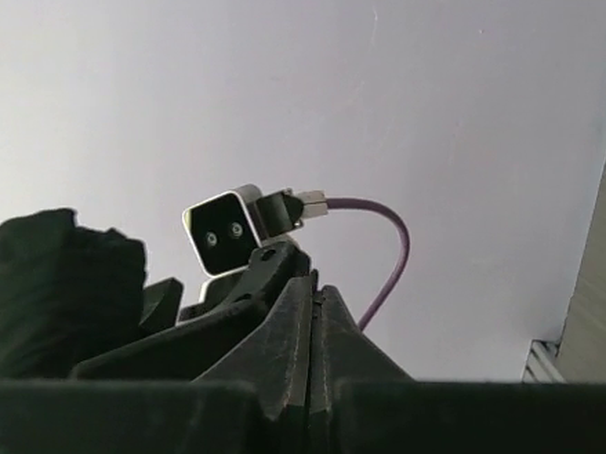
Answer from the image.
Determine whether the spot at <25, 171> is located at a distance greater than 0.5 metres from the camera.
yes
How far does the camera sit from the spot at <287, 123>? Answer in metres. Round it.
I'd say 0.70 metres.
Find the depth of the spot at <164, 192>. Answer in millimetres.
The spot at <164, 192> sits about 720 millimetres away.
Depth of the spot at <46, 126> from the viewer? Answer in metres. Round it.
Estimated at 0.69 metres.
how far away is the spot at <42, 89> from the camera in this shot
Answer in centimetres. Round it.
Somewhere near 68 centimetres.
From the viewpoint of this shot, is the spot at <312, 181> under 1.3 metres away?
yes
